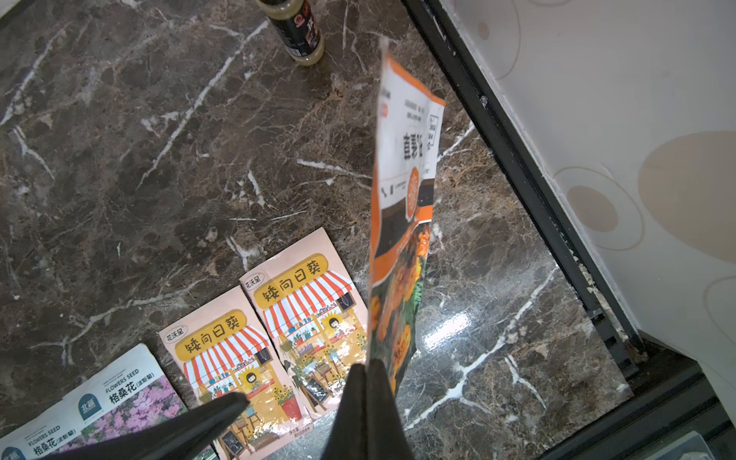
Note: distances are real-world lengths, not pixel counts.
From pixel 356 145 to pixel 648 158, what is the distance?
25.2 cm

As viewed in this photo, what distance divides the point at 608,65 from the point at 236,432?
48.5 centimetres

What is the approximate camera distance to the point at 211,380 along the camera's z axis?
293 mm

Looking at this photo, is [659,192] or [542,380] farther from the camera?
[542,380]

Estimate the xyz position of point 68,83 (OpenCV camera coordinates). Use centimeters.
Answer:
(-33.5, -15.2, 28.8)

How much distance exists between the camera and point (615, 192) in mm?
253

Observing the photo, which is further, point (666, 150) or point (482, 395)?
point (482, 395)

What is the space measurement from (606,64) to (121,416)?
1.865 feet

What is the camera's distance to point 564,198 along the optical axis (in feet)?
1.04

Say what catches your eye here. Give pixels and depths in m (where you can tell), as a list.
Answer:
- orange marigold packet [402, 223]
- black frame rail [518, 159]: 0.320 m

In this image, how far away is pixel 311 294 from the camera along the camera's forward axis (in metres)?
0.28

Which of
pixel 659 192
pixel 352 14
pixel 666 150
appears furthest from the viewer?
pixel 352 14

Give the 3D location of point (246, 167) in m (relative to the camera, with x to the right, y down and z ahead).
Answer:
(-0.133, -0.063, 0.284)

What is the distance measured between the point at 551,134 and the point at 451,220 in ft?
0.47

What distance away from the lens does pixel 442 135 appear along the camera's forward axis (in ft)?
0.90

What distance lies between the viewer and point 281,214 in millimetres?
285

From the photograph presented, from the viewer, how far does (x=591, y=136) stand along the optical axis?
244 millimetres

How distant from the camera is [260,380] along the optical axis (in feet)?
0.95
